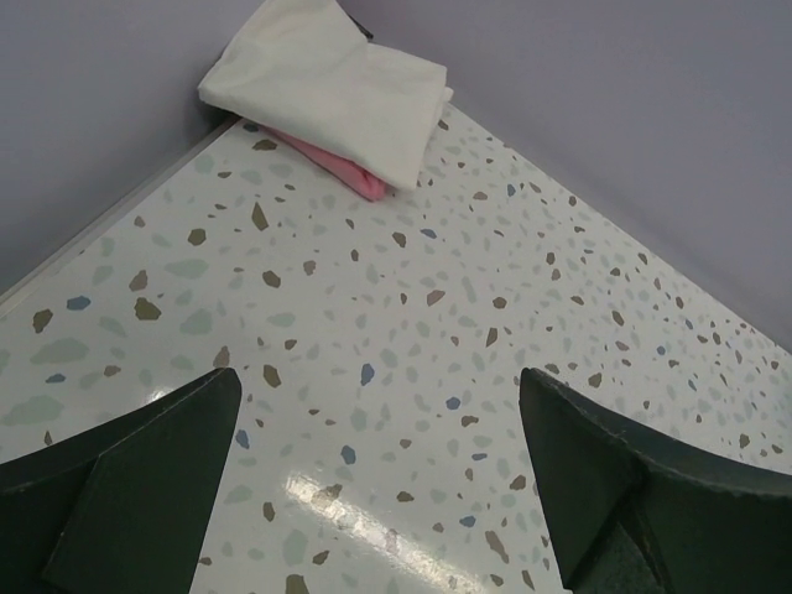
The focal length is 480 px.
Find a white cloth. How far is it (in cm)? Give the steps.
Position in the image: (298, 71)
Opposite edges: (236, 36), (435, 125)
Size in pixels = sqrt((435 - 236)**2 + (125 - 36)**2) = 218 px
Physical size ~ 22.6 cm
Depth = focal length * physical size / size in pixels = 480 * 22.6 / 218 = 49.8 cm
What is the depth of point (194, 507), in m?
0.116
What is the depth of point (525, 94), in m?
0.632
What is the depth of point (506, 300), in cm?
54.1
